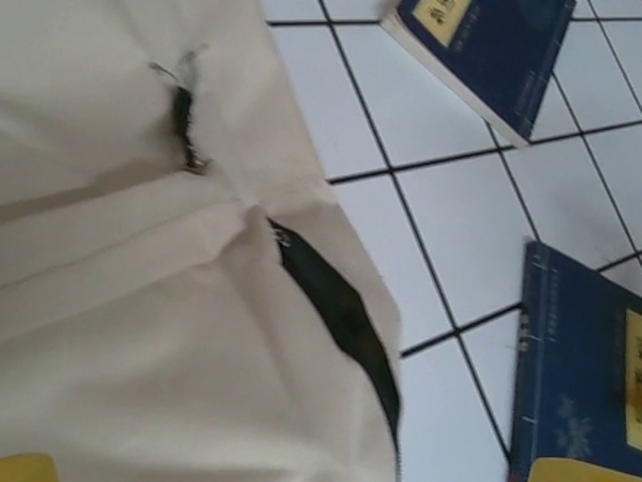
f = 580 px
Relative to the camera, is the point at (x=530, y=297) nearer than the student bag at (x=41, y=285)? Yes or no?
No.
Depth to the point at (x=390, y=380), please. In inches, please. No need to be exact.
9
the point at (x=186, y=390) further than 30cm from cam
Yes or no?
No.
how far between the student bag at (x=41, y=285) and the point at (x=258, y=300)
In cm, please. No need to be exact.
8
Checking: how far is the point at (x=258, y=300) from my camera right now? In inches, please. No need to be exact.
9
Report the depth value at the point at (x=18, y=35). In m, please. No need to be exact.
0.22
